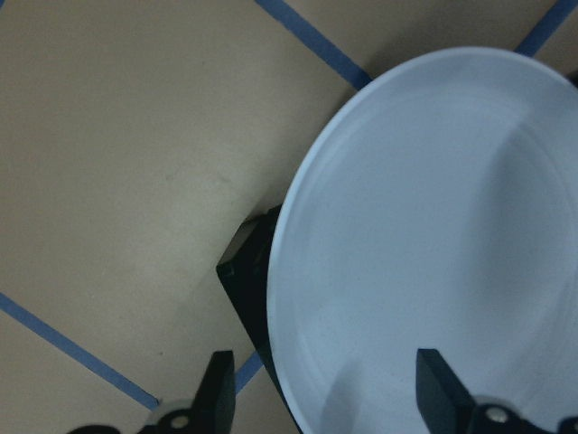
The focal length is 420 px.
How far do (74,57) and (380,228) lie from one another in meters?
0.182

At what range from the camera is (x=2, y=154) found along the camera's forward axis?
23.2 cm

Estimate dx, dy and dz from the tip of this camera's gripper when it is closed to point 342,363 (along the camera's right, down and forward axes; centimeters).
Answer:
(1.2, 1.1, 3.6)

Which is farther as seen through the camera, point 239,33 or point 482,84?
point 239,33

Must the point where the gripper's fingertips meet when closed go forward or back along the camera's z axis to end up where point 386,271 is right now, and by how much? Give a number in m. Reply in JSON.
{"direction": "forward", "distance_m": 0.045}

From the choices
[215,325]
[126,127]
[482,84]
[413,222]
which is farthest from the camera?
[215,325]

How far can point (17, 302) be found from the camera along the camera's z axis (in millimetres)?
252

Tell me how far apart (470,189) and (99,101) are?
0.199 m

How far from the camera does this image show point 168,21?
8.51 inches

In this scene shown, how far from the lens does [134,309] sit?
253mm

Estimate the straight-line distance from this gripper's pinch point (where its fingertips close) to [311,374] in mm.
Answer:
25

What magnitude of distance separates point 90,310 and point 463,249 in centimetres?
21.6

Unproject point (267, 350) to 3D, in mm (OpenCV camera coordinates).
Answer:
(-10, 56, 178)

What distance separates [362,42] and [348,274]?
12.0 cm

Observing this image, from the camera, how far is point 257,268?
0.176 meters

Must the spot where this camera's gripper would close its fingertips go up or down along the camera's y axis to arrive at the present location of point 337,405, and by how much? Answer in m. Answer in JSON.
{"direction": "down", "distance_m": 0.027}

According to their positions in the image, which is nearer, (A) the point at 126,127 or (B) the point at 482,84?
(B) the point at 482,84

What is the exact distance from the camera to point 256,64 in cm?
22.1

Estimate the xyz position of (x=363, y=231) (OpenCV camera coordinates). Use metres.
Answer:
(0.034, 0.006, 0.197)

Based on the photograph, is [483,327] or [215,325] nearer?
[483,327]

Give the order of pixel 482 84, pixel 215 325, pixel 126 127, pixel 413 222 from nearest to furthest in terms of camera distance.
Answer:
pixel 482 84
pixel 413 222
pixel 126 127
pixel 215 325

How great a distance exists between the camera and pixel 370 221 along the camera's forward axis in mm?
197

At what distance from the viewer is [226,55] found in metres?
0.220

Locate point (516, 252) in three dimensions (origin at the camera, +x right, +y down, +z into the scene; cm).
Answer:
(11.7, 1.8, 21.7)

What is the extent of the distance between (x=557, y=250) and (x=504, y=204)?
3.9 centimetres

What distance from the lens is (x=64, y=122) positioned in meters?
0.228

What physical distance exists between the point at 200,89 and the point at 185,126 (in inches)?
0.83
